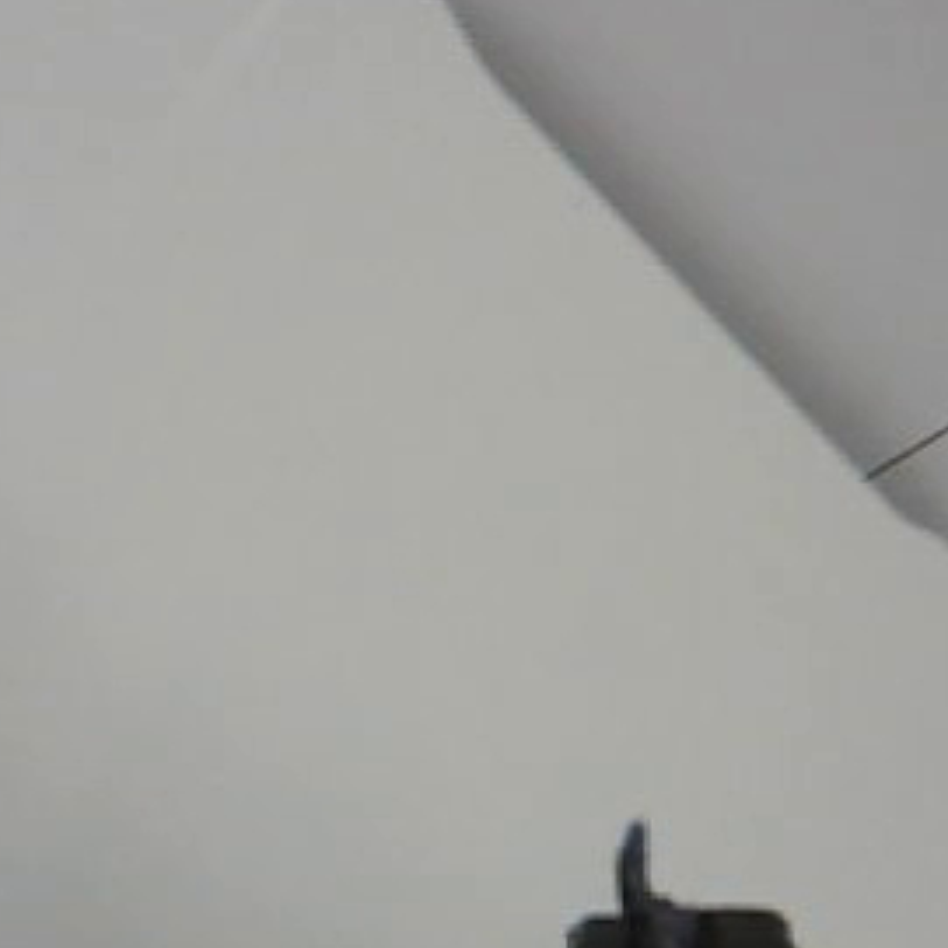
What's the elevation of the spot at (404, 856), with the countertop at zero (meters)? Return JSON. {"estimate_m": 0.000}
